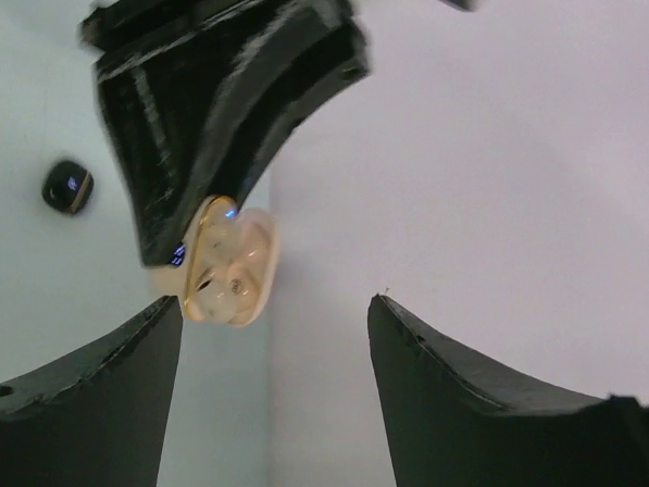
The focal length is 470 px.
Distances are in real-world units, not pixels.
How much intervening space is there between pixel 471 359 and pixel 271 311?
66.5 centimetres

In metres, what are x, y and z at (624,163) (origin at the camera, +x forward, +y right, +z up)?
(0.578, 0.346, 0.093)

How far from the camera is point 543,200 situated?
0.61 metres

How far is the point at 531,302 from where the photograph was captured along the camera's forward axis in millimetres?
598

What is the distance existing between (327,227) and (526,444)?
68.1 cm

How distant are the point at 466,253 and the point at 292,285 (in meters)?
0.26

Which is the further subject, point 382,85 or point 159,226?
point 382,85

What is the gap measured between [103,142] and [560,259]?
1.799ft

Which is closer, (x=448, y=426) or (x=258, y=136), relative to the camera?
(x=448, y=426)

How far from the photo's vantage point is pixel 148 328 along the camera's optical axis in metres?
0.11

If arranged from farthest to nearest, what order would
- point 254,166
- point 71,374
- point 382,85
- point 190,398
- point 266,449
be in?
1. point 382,85
2. point 266,449
3. point 190,398
4. point 254,166
5. point 71,374

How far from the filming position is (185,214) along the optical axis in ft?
0.60

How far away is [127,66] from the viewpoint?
7.01 inches

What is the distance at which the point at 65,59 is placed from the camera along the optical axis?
458 millimetres

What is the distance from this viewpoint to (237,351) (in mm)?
654

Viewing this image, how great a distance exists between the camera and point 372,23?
79.1 cm

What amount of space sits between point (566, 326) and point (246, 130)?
0.51 m

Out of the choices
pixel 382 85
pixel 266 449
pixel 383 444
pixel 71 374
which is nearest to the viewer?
pixel 71 374

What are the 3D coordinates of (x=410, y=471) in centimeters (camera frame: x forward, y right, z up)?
(10.6, 1.9, -5.1)

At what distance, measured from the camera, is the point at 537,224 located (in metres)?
0.61

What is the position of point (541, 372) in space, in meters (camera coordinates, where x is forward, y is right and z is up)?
(0.576, 0.255, -0.153)

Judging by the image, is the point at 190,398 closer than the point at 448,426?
No

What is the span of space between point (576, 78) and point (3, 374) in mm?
716
